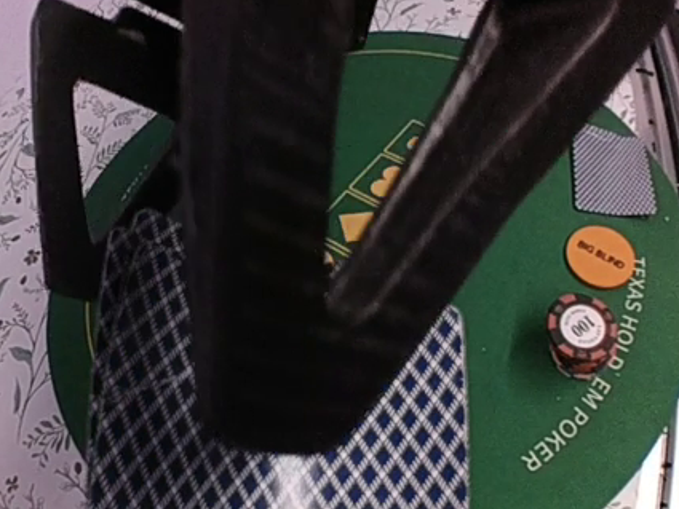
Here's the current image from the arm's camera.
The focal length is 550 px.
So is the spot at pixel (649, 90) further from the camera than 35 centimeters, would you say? Yep.
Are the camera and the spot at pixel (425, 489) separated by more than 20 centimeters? Nope.
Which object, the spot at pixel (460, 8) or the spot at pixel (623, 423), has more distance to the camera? spot at pixel (460, 8)
